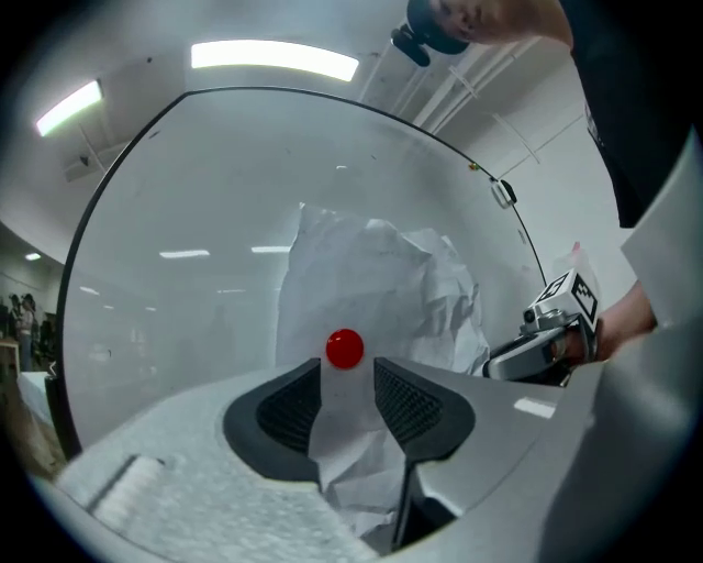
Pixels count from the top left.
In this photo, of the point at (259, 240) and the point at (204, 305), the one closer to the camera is the point at (204, 305).
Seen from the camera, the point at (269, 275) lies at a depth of 13.0 cm.
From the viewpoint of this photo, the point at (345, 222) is 17.1 cm away.
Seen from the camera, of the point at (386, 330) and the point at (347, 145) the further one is the point at (347, 145).
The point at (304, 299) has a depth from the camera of 13.4 cm.
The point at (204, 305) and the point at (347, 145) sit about 28.8 cm from each other.
